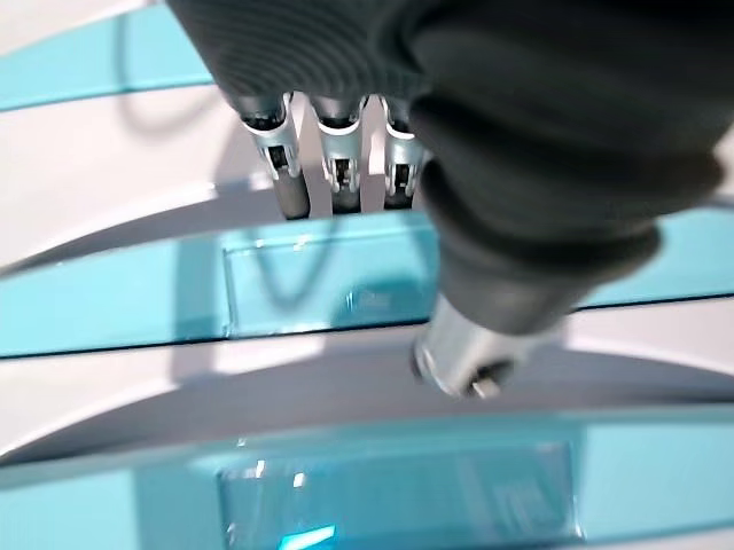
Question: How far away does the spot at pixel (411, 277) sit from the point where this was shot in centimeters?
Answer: Approx. 10.3 cm

